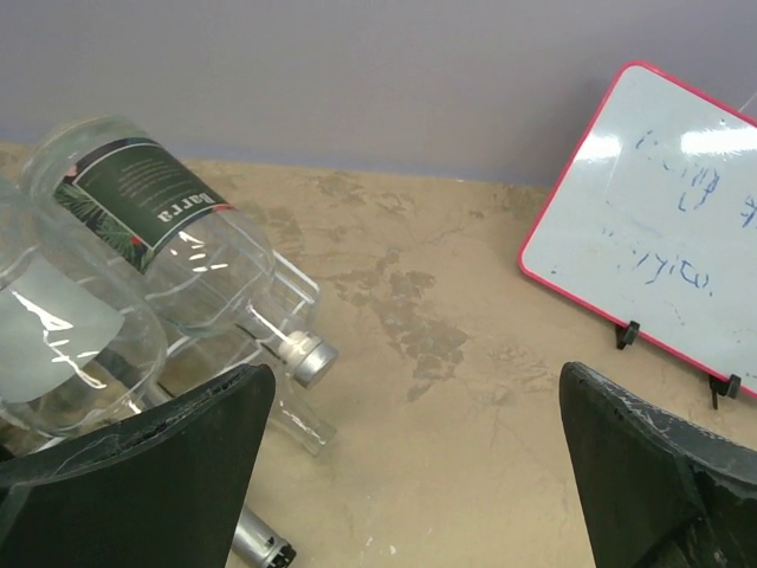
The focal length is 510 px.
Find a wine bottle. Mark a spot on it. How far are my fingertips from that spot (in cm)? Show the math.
Where the fingertips would meet: at (412, 375), depth ≈ 14.8 cm
Wine bottle: at (112, 189), depth ≈ 31.6 cm
Forward = object depth - fingertip depth = 31.6 - 14.8 = 16.8 cm
Right of the fingertips ≈ -19.7 cm
Down from the fingertips ≈ -8.7 cm
Total distance = √(forward² + right² + down²) = √(16.8² + (-19.7)² + (-8.7)²) = 27.3 cm
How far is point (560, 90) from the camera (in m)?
0.691
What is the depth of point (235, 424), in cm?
12.3
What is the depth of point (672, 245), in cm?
64.9
